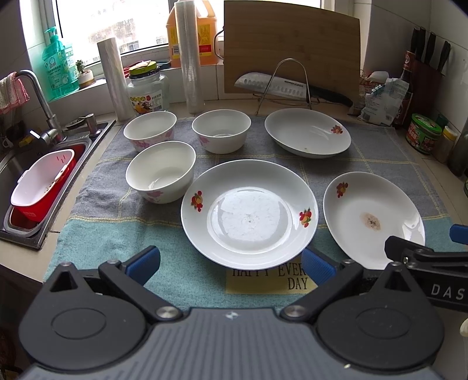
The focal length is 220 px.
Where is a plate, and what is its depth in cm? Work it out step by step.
Location: (249, 214)
Edges: (181, 214), (318, 214)
Apparent size = 318 - 181 = 137 px
Actual size ≈ 17.6 cm
Depth = focal length · actual size / apparent size = 220 · 17.6 / 137 = 28.3 cm
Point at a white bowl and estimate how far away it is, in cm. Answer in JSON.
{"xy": [221, 129], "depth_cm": 43.3}
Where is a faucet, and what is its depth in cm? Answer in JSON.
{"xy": [56, 131], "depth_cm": 48.9}
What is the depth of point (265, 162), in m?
0.335
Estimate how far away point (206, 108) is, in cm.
55.3
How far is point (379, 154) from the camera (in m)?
0.404
